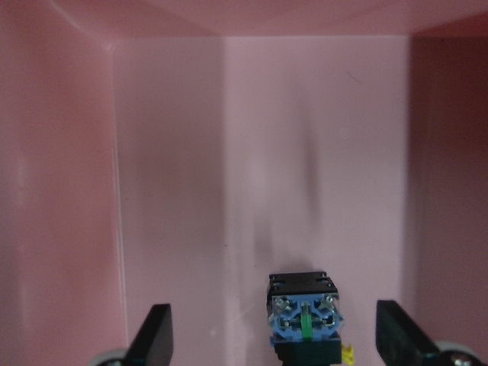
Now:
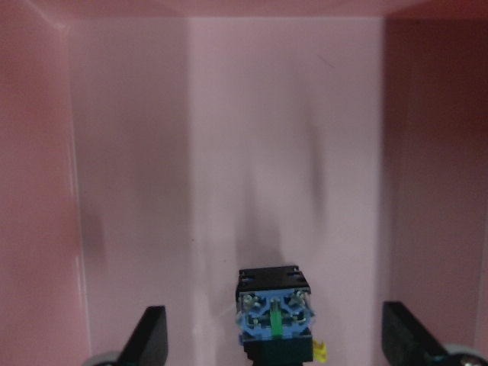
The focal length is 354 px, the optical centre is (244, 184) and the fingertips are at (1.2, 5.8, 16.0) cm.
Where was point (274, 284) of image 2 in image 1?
[304, 288]
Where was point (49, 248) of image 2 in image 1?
[96, 246]
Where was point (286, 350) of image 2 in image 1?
[315, 352]
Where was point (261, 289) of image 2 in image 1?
[292, 293]
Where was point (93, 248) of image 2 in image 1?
[132, 248]
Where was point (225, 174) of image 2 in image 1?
[256, 183]
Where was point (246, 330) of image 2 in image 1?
[278, 332]
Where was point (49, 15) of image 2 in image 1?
[98, 37]
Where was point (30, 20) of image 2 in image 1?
[82, 42]
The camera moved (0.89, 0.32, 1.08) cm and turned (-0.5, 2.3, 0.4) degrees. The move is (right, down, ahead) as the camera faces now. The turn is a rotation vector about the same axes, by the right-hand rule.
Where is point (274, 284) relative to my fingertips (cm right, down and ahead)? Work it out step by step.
Match in image 1: (304, 288)
Lens distortion: small
With the camera's turn undone = (304, 288) rotated by (0.5, -2.3, -0.4) degrees = (290, 284)
Shift in x = 290 − 274 = 16 px
Pixels from centre = 290 − 244 = 46 px
Depth = (focal length × move right − pixels from centre × move ahead) / shift = (354 × 0.89 − 46 × 1.08) / 16 = (315.06 − 49.68) / 16 = 265.38 / 16 = 16.6 cm
Right of the camera = (x − centre x) × depth / focal length = (274 − 244) × 16.6 / 354 = 1.4 cm
Down from the camera = (y − centre y) × depth / focal length = (284 − 184) × 16.6 / 354 = 4.7 cm
From the fingertips = (right, down, depth) − fingertips = (1.4, 4.7, 16.6) − (1.2, 5.8, 16.0) = (0.2, -1.1, 0.6) cm
Would closing now pinch that exact spot? maybe
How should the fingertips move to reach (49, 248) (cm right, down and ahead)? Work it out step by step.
Match in image 1: (96, 246)
Lens distortion: small
With the camera's turn undone = (96, 246) rotated by (0.5, -2.3, -0.4) degrees = (80, 245)
Shift in x = 80 − 49 = 31 px
Pixels from centre = 80 − 244 = -164 px
Depth = (focal length × move right − pixels from centre × move ahead) / shift = (354 × 0.89 − (-164) × 1.08) / 31 = (315.06 − (-177.12)) / 31 = 492.18 / 31 = 15.9 cm
Right of the camera = (x − centre x) × depth / focal length = (49 − 244) × 15.9 / 354 = -8.8 cm
Down from the camera = (y − centre y) × depth / focal length = (248 − 184) × 15.9 / 354 = 2.9 cm
From the fingertips = (right, down, depth) − fingertips = (-8.8, 2.9, 15.9) − (1.2, 5.8, 16.0) = (-10.0, -2.9, -0.1) cm
Would closing now pinch that exact spot? no
